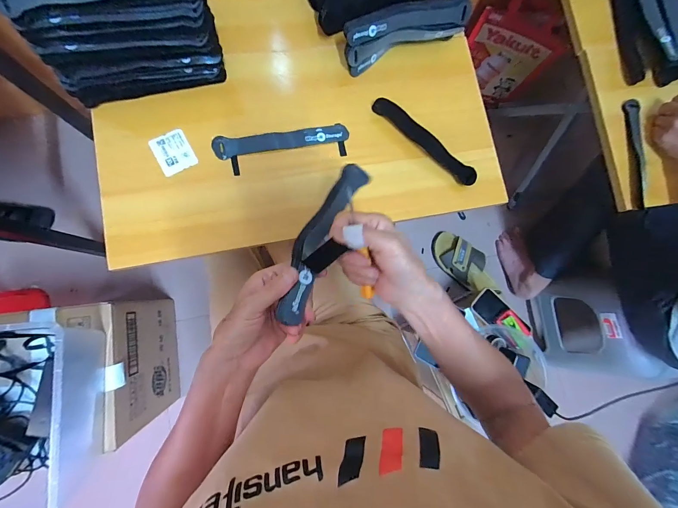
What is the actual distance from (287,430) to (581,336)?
911 millimetres

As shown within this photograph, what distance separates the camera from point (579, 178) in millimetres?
794

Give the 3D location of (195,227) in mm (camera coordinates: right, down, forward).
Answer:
(-201, -37, 415)

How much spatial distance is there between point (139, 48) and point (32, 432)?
2.120ft

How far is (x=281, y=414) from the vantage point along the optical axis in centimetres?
27.7

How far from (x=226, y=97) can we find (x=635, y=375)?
1.057 m

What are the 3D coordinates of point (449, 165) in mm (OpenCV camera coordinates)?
(175, -139, 468)

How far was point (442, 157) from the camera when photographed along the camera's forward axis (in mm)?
468

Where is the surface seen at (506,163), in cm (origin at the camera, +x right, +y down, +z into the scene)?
(64.5, -34.8, 114.0)

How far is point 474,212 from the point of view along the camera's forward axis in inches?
39.35

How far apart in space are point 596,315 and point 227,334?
36.02 inches

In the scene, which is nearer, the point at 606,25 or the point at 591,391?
the point at 606,25

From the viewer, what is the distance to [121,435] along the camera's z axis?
0.588m

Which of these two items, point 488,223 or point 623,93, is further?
point 488,223

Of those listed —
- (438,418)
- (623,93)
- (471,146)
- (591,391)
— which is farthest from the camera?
(591,391)

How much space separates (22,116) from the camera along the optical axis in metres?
0.895

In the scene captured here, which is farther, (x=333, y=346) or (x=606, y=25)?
(x=606, y=25)

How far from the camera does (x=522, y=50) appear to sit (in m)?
0.856

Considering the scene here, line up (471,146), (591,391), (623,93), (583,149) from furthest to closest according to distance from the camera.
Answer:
1. (591,391)
2. (583,149)
3. (623,93)
4. (471,146)

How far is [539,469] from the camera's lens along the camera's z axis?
0.734ft

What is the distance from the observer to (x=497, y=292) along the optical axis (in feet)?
2.639

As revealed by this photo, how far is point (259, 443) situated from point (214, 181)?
0.339 meters

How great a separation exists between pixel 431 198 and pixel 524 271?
2.129 feet
